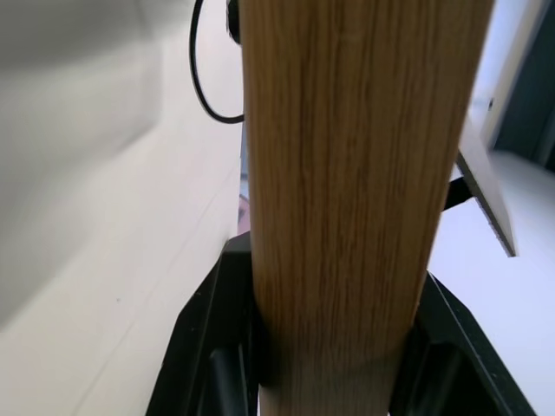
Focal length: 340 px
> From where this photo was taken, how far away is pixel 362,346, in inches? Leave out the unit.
2.5
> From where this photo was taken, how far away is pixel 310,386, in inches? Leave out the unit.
2.7
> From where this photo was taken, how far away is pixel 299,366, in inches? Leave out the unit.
2.6
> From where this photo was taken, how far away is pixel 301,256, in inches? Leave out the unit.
2.2
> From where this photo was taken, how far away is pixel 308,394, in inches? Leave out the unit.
2.7
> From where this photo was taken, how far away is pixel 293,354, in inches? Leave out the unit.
2.5
